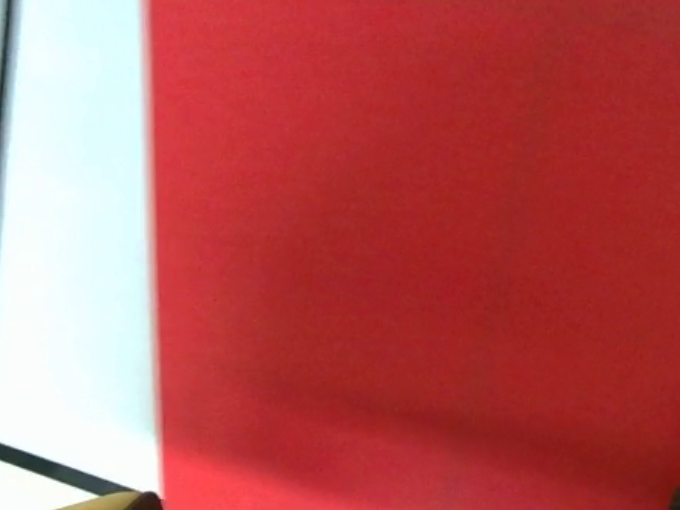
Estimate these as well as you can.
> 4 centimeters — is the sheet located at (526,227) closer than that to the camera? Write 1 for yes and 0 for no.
0
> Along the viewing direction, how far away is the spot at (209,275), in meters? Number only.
0.113
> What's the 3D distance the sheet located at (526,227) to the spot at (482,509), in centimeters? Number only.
4.8
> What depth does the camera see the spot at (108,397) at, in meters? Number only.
0.122
